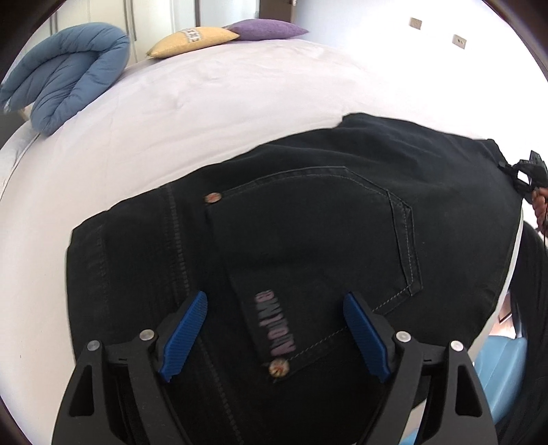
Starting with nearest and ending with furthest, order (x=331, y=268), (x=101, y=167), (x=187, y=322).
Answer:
(x=187, y=322) → (x=331, y=268) → (x=101, y=167)

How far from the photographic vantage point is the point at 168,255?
0.131m

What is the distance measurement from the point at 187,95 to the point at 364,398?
494mm

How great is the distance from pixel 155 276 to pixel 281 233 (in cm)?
9.1

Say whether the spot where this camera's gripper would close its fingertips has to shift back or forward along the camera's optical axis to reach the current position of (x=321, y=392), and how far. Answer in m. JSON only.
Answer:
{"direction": "back", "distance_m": 0.032}

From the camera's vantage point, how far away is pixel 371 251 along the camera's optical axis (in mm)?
131

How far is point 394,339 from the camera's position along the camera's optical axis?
69 mm

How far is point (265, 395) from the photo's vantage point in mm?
99

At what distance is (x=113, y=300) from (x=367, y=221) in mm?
196

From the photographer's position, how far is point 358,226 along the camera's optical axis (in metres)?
0.136

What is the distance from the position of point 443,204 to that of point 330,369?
0.176 meters

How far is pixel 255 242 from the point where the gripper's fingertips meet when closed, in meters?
0.032

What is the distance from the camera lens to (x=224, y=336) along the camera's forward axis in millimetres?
114

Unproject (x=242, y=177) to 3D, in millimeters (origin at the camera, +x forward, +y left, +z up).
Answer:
(153, 23, 43)

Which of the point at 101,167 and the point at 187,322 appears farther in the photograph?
the point at 101,167

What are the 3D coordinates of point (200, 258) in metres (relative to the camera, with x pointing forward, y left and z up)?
(0.131, 0.047, -0.016)

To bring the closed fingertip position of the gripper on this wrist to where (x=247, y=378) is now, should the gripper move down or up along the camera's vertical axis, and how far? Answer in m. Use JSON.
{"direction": "down", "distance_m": 0.051}

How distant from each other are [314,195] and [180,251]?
3.93 inches

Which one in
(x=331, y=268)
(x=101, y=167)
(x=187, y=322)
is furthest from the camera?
(x=101, y=167)

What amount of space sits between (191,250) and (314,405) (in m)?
0.130

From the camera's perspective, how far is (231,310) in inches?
4.70

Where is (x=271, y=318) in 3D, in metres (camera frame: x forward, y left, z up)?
(0.115, 0.001, -0.049)

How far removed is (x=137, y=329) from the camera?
0.362 feet

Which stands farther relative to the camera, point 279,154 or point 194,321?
point 279,154

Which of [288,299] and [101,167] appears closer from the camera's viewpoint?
[288,299]

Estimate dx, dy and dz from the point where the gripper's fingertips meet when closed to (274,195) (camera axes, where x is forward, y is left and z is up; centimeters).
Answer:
(1.2, -0.1, 6.1)

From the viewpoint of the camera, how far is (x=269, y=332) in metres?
0.112
